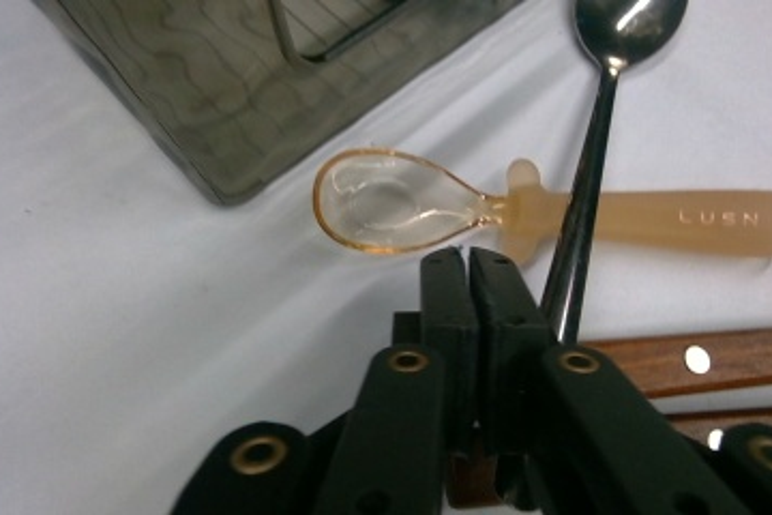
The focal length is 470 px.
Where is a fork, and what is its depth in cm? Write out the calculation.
Position in the image: (717, 359)
Endpoints: (731, 332), (735, 386)
Size in the image = √((735 - 731)² + (386 - 332)²) = 54 px
True size ≈ 1.3 cm
Distance = focal length · true size / size in the image = 470 · 1.3 / 54 = 11.3 cm
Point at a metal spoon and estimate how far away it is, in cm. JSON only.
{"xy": [595, 151], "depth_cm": 13.7}
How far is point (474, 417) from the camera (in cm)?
7.8
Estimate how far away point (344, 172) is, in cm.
13.7
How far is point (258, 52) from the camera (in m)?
0.10
